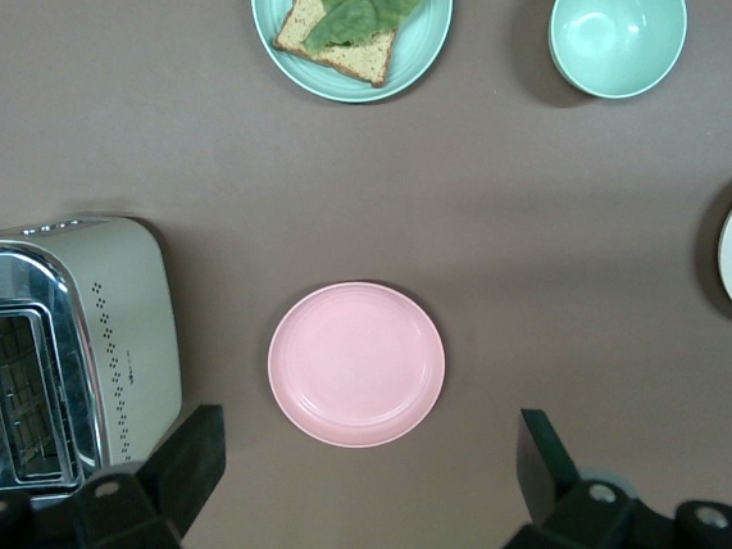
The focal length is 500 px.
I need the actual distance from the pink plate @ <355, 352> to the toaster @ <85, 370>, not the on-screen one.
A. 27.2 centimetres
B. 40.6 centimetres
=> A. 27.2 centimetres
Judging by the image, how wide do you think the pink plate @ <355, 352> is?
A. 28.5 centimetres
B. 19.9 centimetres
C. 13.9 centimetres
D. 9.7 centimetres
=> B. 19.9 centimetres
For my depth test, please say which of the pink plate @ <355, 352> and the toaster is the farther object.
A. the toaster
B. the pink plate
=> B. the pink plate
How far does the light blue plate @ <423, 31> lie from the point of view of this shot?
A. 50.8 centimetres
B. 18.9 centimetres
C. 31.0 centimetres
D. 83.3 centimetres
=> A. 50.8 centimetres
